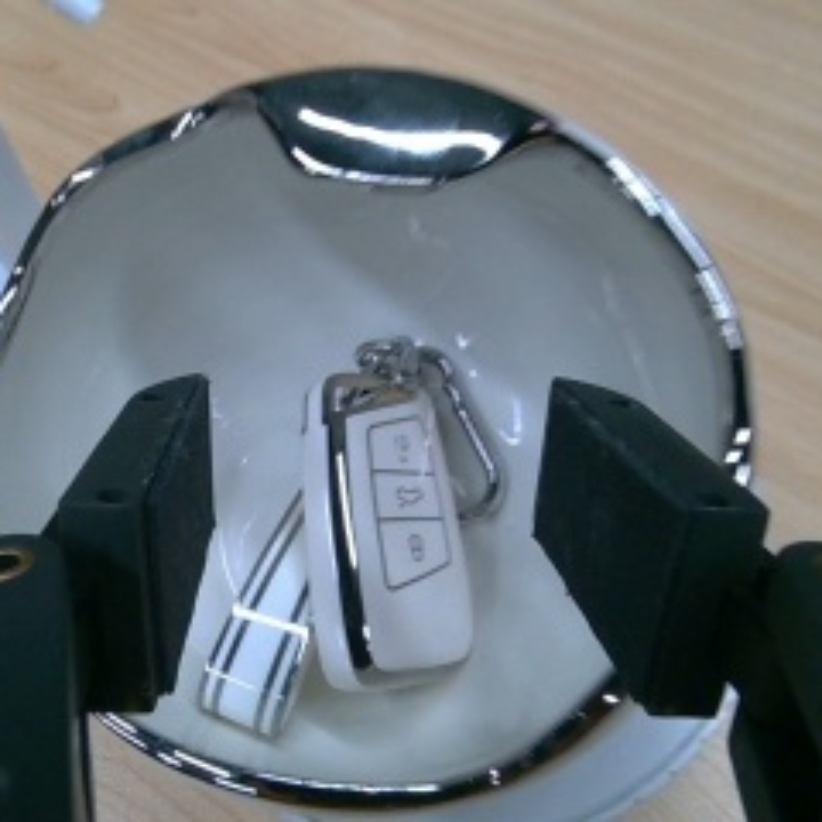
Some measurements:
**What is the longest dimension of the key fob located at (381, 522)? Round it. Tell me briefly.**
The real-world length of the key fob located at (381, 522) comes to approximately 6 centimetres.

